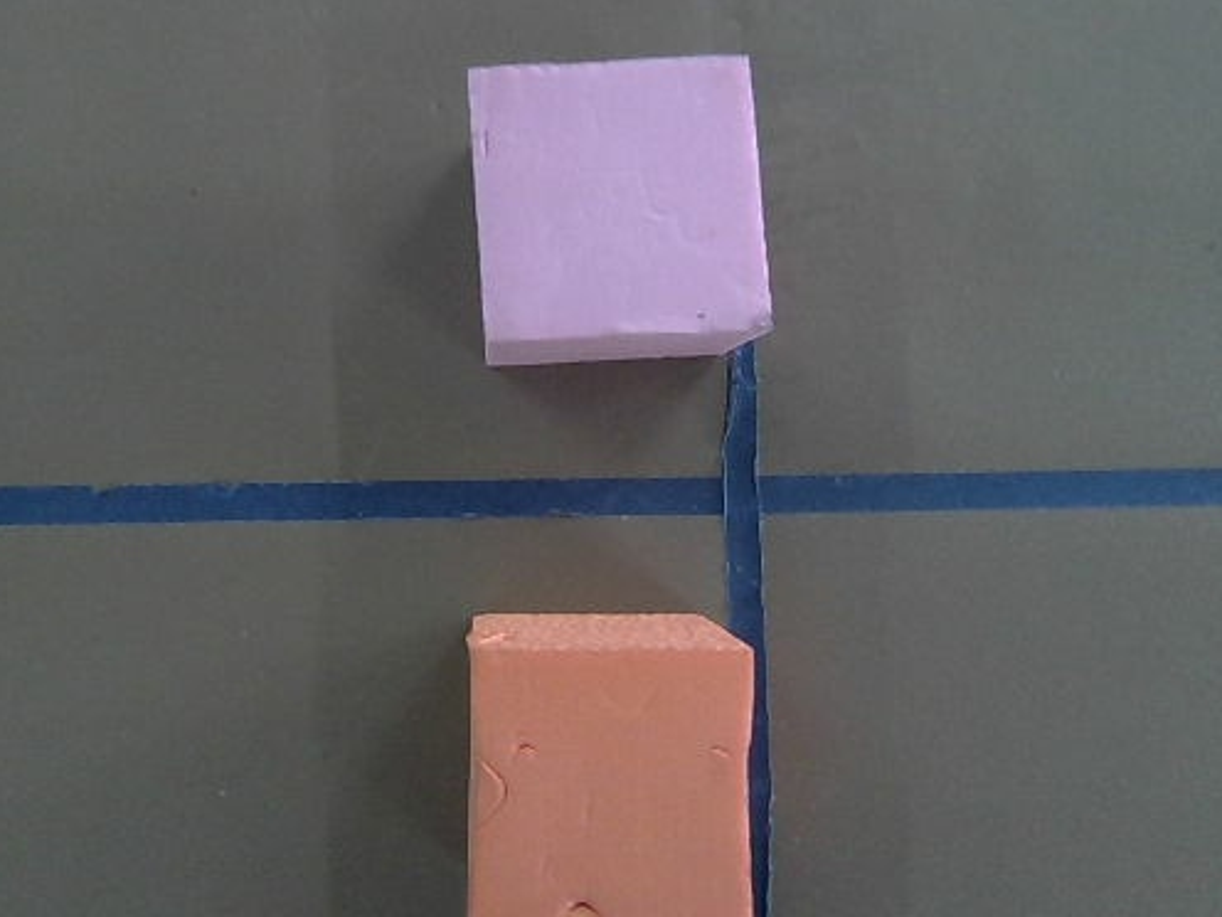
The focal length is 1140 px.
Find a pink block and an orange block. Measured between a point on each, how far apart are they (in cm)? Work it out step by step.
Pink block: pixel (619, 203), depth ≈ 24.8 cm
Orange block: pixel (614, 721), depth ≈ 23.2 cm
Difference across the image ≈ 10.7 cm
Depth difference = 24.8 - 23.2 = 1.6 cm
Straight-line distance = sqrt(difference across the image^2 + depth difference^2) = sqrt(10.7^2 + 1.6^2) = 10.8 cm
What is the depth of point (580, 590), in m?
0.295
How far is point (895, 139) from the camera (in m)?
0.314
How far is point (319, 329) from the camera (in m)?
0.300
